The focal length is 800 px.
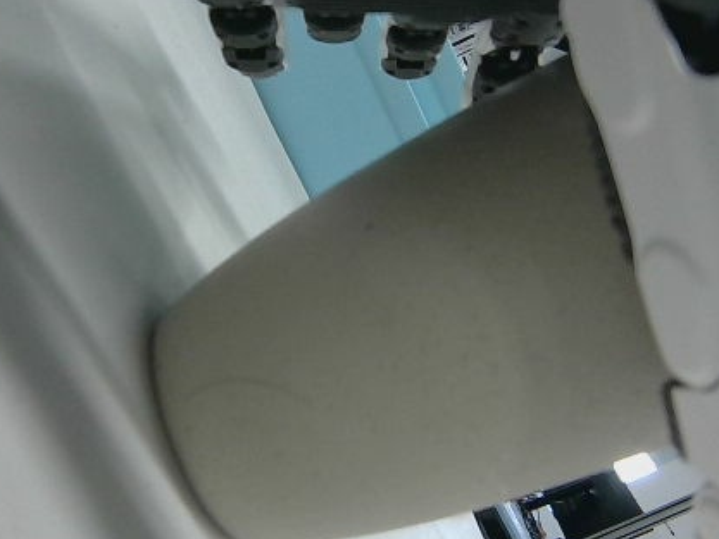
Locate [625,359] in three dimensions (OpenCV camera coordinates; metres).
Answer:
(0.036, 0.012, 0.111)

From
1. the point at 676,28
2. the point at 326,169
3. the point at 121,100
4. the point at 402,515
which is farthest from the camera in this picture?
the point at 326,169

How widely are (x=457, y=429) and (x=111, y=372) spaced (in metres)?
0.06

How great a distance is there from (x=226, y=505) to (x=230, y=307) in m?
0.04

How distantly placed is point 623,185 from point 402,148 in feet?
0.17

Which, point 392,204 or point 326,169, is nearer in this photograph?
point 392,204

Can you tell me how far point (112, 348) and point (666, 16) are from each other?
106mm

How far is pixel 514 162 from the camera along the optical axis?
113 mm

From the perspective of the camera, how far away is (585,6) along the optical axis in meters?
0.08

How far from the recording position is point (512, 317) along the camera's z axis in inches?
4.43

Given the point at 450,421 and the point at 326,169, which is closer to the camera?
the point at 450,421

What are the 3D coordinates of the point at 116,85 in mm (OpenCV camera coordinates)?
(-65, -49, 209)

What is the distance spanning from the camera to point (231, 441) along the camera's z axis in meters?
0.14

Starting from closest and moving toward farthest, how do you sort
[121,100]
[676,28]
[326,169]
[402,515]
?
[676,28] < [402,515] < [121,100] < [326,169]

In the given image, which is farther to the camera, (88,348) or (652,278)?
(88,348)

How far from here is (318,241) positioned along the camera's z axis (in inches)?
4.98

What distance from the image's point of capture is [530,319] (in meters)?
0.11

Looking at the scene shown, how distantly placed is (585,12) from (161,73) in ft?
0.68

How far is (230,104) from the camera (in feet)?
1.21

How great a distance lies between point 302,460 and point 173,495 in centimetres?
2.5

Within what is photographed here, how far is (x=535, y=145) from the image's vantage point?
112 mm

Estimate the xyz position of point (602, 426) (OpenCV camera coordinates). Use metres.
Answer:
(0.035, 0.022, 0.117)

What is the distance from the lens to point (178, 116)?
0.26m
